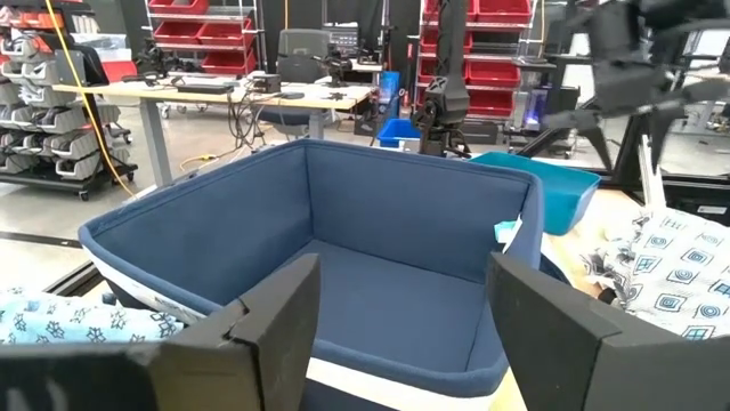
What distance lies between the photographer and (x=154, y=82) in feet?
6.862

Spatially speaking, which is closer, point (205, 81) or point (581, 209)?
point (581, 209)

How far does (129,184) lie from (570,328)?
3050 mm

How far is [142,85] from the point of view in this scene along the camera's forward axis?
2070 mm

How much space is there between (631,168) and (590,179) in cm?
16.8

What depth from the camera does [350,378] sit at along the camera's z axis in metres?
0.170

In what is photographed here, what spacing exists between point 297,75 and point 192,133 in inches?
63.17

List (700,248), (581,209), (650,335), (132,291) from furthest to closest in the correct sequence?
1. (581,209)
2. (700,248)
3. (132,291)
4. (650,335)

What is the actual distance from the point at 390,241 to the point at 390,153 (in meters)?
0.104

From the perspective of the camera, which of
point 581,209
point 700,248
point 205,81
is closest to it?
point 700,248

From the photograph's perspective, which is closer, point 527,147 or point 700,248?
point 700,248

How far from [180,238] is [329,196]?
18.5cm

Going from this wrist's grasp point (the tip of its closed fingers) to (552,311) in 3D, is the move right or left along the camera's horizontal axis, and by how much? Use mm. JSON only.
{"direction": "right", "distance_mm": 27}

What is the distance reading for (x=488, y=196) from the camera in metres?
0.374

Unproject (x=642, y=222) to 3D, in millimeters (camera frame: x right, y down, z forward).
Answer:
(282, 14, 375)

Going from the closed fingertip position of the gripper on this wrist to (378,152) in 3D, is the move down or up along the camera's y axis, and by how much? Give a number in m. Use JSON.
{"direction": "up", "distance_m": 0.081}

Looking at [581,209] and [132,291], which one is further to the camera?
[581,209]

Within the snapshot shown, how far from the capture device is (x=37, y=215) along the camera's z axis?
7.149 ft

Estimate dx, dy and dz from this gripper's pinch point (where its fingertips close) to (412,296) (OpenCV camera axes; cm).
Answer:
(3.6, 7.3, 27.8)

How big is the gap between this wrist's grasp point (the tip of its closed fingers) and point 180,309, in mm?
134

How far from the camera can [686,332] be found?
0.936ft

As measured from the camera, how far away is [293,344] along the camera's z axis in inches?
3.16

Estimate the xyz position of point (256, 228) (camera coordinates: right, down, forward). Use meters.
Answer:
(-0.114, 0.020, 0.377)

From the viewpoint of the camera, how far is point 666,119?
1.371ft

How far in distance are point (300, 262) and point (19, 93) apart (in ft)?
9.513

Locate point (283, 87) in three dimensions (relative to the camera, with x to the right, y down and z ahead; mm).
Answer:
(-500, -719, 2181)

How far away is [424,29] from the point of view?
3.566m
